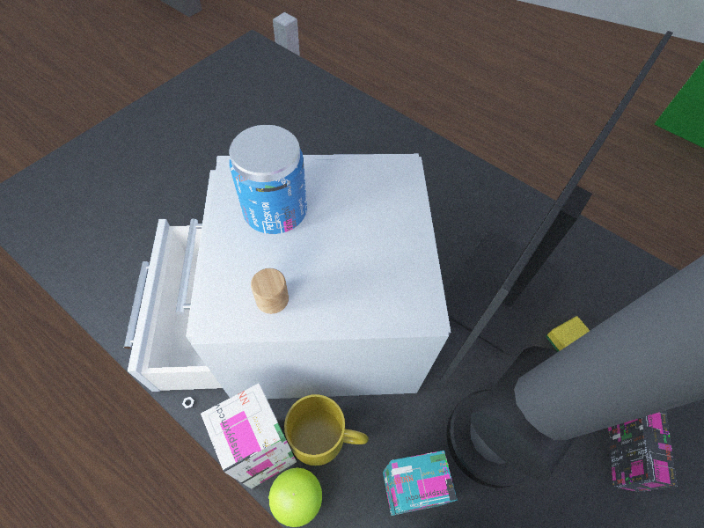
Please tell me the depth of the spot at pixel (297, 371) as seen from the camera.
Roughly 25.2 inches.

From the camera's viewpoint, is the monitor at (505, 252) closer in than the cylinder at (269, 290)? Answer yes or no.
No.

Is the jar at (269, 178) farther from the camera than the spot at pixel (531, 114)? Answer yes or no.
No.

is the camera less than 30 inches away from the box at (248, 437)
Answer yes or no.
Yes.

The spot at pixel (299, 462) is less than 60 inches from camera, true? Answer yes or no.
Yes.

